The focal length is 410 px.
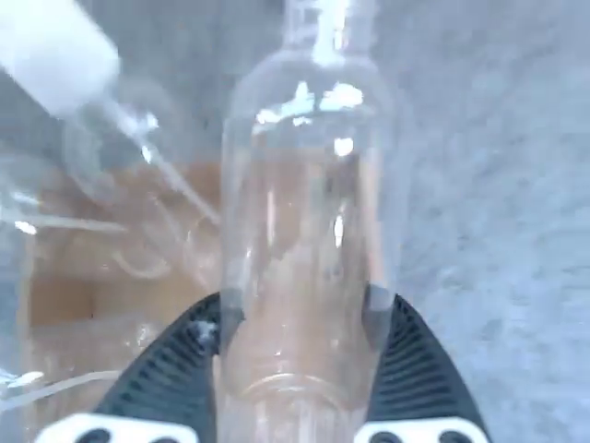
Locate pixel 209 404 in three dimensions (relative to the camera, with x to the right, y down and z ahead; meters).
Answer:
(-0.018, 0.034, 0.077)

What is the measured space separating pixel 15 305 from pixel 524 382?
0.251m

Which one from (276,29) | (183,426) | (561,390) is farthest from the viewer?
(276,29)

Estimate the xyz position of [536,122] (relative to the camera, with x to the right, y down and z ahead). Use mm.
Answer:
(107, -46, 193)

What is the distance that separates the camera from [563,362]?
181 millimetres

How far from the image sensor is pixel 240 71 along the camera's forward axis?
21.8cm

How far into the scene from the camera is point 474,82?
20.0 centimetres

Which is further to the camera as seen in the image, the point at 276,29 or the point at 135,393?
the point at 276,29

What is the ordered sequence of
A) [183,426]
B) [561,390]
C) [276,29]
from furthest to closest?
[276,29] > [561,390] > [183,426]

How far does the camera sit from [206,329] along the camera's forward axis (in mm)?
94

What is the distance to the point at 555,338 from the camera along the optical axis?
0.183 meters

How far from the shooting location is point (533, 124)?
194mm

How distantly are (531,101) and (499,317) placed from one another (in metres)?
0.101

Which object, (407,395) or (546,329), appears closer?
(407,395)

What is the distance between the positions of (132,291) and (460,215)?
0.536 ft

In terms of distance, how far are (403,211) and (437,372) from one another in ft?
0.386

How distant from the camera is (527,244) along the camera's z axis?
7.42 inches

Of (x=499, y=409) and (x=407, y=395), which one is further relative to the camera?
(x=499, y=409)

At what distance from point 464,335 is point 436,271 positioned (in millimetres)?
31

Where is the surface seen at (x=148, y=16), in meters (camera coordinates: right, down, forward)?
(-0.086, -0.113, 0.229)

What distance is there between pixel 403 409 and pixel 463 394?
0.013 meters

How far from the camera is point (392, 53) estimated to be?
0.679 feet

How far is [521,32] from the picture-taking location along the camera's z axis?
0.651ft
